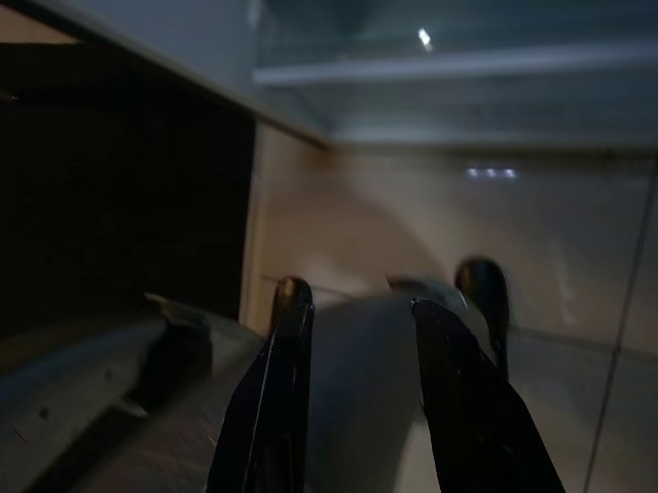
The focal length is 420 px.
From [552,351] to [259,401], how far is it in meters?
0.593

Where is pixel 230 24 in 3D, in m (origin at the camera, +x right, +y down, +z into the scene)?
(-0.087, -0.192, 0.367)

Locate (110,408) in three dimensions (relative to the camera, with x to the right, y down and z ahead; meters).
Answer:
(-0.172, 0.131, 0.326)

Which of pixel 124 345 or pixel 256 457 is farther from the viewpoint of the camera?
pixel 124 345

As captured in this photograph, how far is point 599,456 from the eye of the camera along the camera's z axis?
0.550 metres

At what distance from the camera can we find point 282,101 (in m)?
0.460

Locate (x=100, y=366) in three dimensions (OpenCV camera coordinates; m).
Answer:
(-0.175, 0.095, 0.317)

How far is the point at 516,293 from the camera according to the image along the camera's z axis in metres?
0.574

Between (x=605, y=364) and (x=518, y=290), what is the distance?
13.9cm

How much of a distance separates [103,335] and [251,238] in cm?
40.9

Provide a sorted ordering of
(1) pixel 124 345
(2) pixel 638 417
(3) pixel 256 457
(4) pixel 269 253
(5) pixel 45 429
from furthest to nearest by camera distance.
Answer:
(4) pixel 269 253 → (2) pixel 638 417 → (1) pixel 124 345 → (5) pixel 45 429 → (3) pixel 256 457

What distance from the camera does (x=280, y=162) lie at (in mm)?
697

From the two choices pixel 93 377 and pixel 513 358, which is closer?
pixel 93 377

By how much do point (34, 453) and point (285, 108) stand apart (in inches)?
14.93

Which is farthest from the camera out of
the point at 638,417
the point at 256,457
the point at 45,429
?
the point at 638,417

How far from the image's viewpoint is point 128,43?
281 millimetres

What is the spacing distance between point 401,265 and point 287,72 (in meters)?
0.343

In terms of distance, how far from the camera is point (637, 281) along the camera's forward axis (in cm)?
52.5

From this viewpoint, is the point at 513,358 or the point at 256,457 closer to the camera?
the point at 256,457

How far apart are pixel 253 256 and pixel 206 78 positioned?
0.403 meters

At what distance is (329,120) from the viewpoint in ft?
1.818

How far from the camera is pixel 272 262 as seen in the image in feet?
2.331

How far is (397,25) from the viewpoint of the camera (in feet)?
1.184
